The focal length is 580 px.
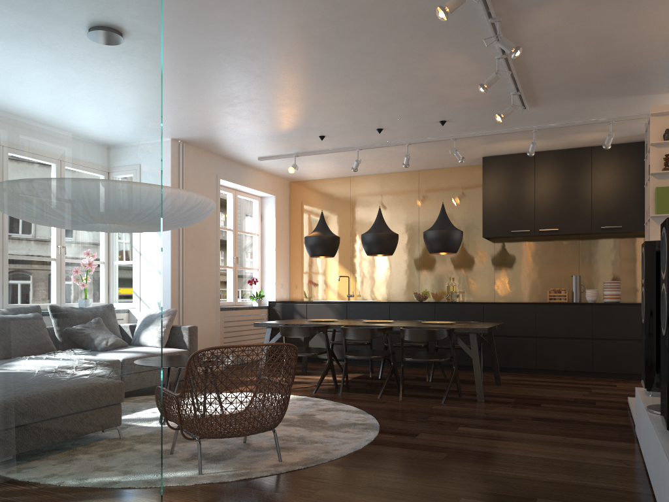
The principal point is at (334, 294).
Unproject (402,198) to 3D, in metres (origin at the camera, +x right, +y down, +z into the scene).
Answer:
(1.00, -1.41, 8.49)

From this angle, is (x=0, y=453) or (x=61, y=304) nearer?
(x=61, y=304)

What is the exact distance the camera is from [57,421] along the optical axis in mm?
2571

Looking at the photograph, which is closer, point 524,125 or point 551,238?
point 524,125

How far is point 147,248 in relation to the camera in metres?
2.36

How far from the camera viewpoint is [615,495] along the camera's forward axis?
2838 millimetres

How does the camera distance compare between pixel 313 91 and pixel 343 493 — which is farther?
pixel 313 91

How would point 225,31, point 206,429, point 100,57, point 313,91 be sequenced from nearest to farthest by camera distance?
point 100,57 → point 206,429 → point 225,31 → point 313,91

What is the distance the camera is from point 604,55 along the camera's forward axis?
14.3ft

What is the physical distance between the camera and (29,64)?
8.68 feet

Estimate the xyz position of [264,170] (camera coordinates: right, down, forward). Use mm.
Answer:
(-1020, -1803, 8389)

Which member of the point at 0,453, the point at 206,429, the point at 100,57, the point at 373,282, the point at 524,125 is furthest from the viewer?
the point at 373,282

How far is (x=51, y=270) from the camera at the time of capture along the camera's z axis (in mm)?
2586

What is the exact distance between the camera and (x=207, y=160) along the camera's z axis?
7300 mm

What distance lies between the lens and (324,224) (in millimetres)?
6545

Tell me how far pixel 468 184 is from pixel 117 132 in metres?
6.37

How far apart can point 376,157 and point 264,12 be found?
158 inches

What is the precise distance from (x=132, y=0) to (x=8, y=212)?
1.12 metres

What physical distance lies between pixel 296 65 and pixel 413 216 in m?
4.19

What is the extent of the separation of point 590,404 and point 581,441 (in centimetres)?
146

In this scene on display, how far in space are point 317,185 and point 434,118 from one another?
11.1 feet

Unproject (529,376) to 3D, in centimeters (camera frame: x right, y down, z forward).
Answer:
(235, 99, 697)

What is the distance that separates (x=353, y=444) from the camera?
3.77 metres
